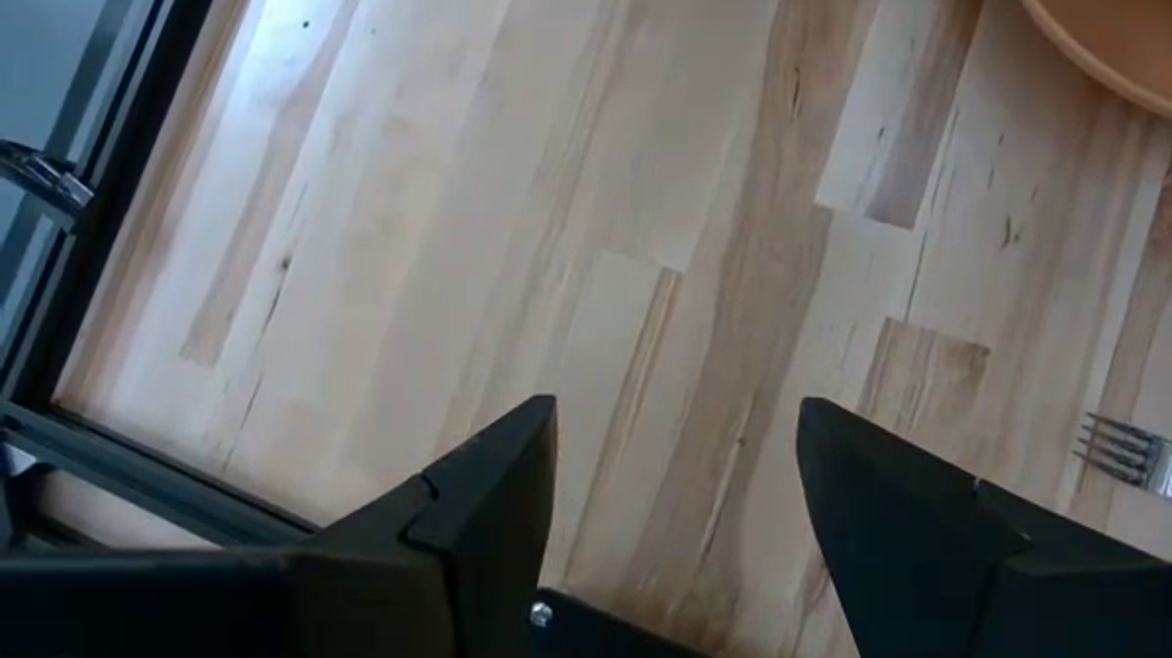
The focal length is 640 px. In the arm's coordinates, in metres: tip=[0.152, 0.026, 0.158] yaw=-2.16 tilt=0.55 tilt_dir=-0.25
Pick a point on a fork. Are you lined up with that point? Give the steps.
Fork: at (1147, 461)
Where the gripper would land: (736, 428)
Gap right in the image ≈ 0.164 m
Gap up in the image ≈ -0.014 m
Image right, in the arm's axes = (cos(yaw), sin(yaw)) = (cos(-2.16), sin(-2.16)) = (-0.556, -0.831)
Image up, in the arm's axes = (-sin(yaw), cos(yaw)) = (0.831, -0.556)
Move = gap right × image right + gap up × image up = 0.164 × (-0.556, -0.831) + (-0.014) × (0.831, -0.556) = (-0.103, -0.128) m
Target = tip + move = (0.152, 0.026) + (-0.103, -0.128) = (0.049, -0.102) m
Length of the move = √((-0.103)² + (-0.128)²) = 0.164 m
Lined up (within 0.02 m)? 0.164 ≥ 0.02, so no
